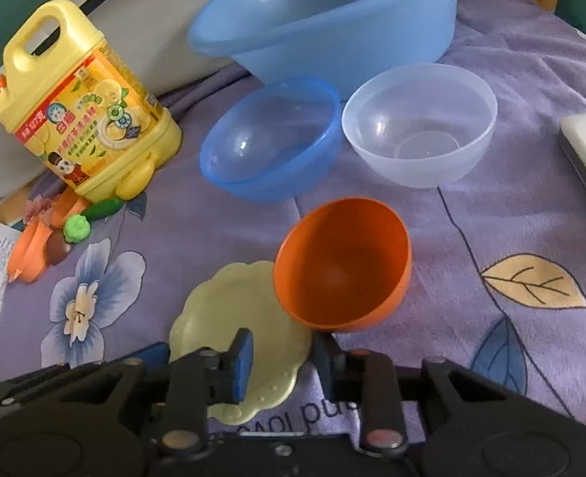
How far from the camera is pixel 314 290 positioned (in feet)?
0.571

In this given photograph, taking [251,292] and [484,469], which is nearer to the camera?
[484,469]

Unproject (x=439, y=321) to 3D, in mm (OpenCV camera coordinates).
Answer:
(68, 38, 148)

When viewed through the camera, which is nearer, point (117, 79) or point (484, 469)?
point (484, 469)

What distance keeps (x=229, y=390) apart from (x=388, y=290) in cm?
9.9

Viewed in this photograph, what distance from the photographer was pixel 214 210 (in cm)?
26.8

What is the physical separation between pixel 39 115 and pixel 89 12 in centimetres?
19.7

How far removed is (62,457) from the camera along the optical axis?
0.041 m

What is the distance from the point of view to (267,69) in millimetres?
249

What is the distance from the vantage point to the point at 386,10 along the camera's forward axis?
17.3 centimetres

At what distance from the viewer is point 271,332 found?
0.580 feet

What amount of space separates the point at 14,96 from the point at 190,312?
11.90 inches

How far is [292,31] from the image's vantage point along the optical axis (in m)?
0.183

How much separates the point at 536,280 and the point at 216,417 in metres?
0.176

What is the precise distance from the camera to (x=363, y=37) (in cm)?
19.7

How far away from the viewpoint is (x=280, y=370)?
0.164 m

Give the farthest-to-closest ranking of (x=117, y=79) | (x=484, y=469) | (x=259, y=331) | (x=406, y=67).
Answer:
(x=117, y=79), (x=406, y=67), (x=259, y=331), (x=484, y=469)

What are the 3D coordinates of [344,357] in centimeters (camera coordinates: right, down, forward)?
(1.6, 3.6, 10.0)

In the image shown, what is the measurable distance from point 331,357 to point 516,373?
88mm

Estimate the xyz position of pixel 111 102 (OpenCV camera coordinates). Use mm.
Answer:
(-179, -138, 292)

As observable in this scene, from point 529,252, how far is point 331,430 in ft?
0.420

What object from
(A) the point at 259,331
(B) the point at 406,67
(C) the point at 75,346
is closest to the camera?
(A) the point at 259,331
